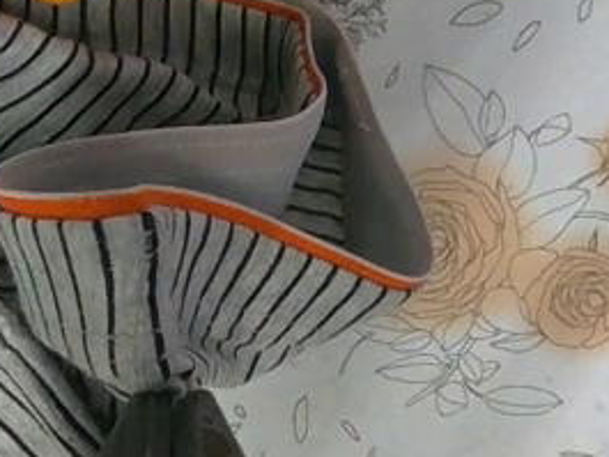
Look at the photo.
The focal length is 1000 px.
Depth order question: does the spot at x=541, y=159 come after the spot at x=17, y=352 going away from the camera?
(A) No (B) Yes
(B)
How do the spot at x=559, y=382 and the spot at x=83, y=391 compare, which is closer to the camera?
(A) the spot at x=83, y=391 (B) the spot at x=559, y=382
(A)
How far into the scene is the spot at x=541, y=230, counting from the camera?
(A) 41 centimeters (B) 17 centimeters (C) 26 centimeters (D) 66 centimeters
(C)
